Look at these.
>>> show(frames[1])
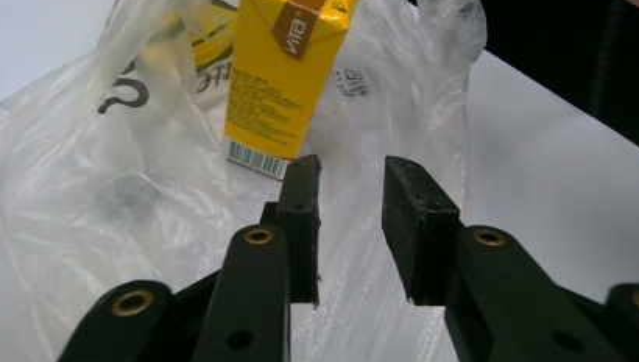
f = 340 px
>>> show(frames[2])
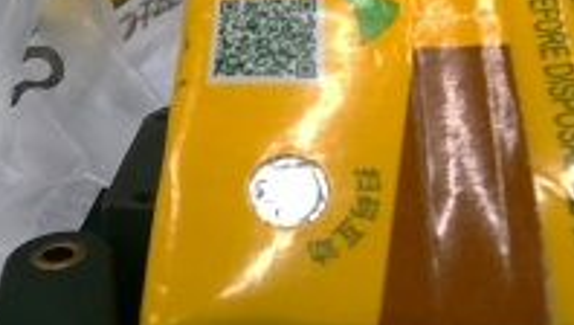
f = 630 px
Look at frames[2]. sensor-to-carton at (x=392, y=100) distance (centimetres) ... 7.0
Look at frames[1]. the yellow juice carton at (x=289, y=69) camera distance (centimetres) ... 13.7
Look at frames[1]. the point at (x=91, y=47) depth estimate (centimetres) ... 21.5
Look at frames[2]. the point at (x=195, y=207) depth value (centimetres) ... 6.3
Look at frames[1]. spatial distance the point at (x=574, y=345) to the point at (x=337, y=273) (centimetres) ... 14.1
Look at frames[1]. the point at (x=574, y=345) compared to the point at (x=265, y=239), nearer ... point at (x=574, y=345)
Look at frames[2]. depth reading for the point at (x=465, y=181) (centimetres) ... 6.6
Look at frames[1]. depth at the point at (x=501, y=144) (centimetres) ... 27.7
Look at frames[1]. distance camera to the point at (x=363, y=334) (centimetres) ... 17.3
